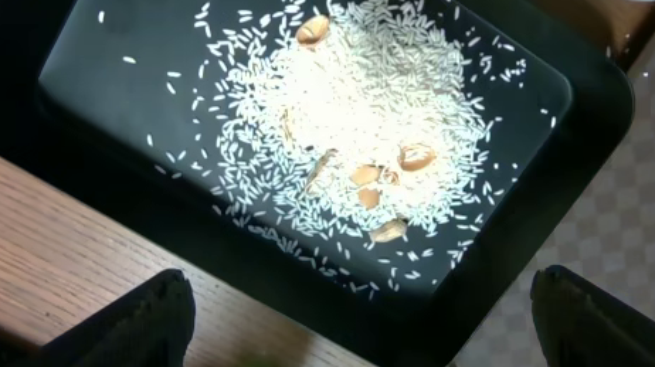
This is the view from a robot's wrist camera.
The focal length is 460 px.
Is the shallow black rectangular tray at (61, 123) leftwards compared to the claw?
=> yes
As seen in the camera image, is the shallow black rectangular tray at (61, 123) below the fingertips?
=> No.
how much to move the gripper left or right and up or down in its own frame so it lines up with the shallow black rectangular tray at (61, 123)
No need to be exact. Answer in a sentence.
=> The alignment correction needed for the shallow black rectangular tray at (61, 123) in the end effector's frame is 16 cm to the left and 3 cm down.
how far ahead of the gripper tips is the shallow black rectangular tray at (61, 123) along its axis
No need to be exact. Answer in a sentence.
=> Only counting the approach direction, the shallow black rectangular tray at (61, 123) is forward of the fingertip plane by 15 cm.
